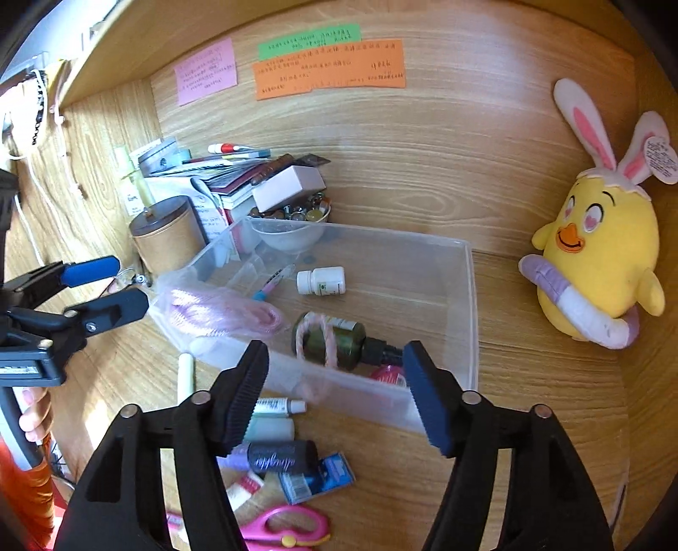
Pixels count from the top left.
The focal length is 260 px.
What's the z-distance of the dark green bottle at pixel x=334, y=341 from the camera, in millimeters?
188 millimeters
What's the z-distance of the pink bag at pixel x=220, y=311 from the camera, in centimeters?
15.5 centimeters
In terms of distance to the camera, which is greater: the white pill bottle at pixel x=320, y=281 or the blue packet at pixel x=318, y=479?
the white pill bottle
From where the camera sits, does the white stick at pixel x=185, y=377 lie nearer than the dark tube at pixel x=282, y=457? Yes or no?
no
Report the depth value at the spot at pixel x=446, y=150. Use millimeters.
264 millimeters
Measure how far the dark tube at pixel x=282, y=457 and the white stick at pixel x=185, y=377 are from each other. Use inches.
5.6 inches
